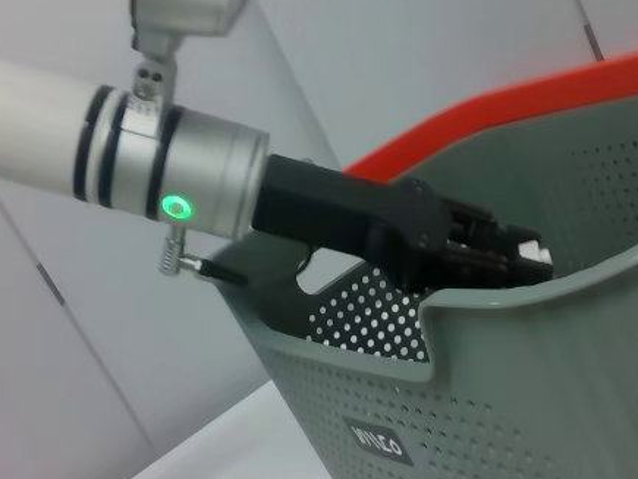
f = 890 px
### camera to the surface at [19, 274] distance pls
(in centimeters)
It's roughly 81.0 cm from the lens.

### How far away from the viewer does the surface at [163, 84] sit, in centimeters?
It's about 41.5 cm away.

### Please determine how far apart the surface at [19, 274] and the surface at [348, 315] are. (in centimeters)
I get 36.3 cm.

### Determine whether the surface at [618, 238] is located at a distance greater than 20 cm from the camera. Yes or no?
yes

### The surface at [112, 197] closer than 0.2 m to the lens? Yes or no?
no

